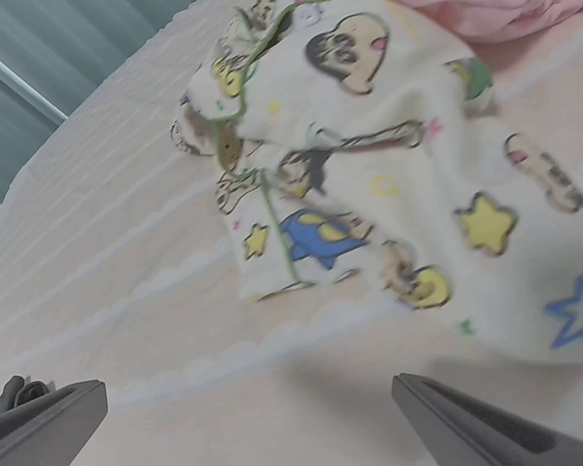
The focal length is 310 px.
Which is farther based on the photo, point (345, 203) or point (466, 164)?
point (345, 203)

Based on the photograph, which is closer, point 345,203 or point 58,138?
point 345,203

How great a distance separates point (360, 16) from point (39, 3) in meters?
1.541

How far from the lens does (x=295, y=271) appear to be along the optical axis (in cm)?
15.7

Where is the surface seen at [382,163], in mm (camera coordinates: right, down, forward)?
(41, -31, 139)

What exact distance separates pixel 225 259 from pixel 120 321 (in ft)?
0.369

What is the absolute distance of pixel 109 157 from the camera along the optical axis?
0.444 metres

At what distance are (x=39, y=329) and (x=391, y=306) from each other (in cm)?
38.3

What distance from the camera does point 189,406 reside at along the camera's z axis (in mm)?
162

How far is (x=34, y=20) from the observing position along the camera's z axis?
2.954 feet

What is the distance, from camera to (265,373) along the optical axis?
15.4 cm

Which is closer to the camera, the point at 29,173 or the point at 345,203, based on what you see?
the point at 345,203

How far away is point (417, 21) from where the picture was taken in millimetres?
143

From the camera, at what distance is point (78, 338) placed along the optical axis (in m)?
0.245

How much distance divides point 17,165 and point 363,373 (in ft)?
6.782

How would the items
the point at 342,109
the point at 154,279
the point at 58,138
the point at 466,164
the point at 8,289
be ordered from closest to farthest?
the point at 466,164, the point at 342,109, the point at 154,279, the point at 8,289, the point at 58,138

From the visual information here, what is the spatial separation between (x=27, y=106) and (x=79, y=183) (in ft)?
4.250

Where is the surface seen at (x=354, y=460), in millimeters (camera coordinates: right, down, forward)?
(29, 94, 115)

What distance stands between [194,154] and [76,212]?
0.844ft

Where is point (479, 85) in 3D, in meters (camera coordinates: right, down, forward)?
(0.090, -0.067, 0.130)

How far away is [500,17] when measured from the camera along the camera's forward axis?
135mm

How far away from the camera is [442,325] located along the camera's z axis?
128mm

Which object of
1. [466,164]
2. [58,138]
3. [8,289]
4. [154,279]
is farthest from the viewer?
[58,138]
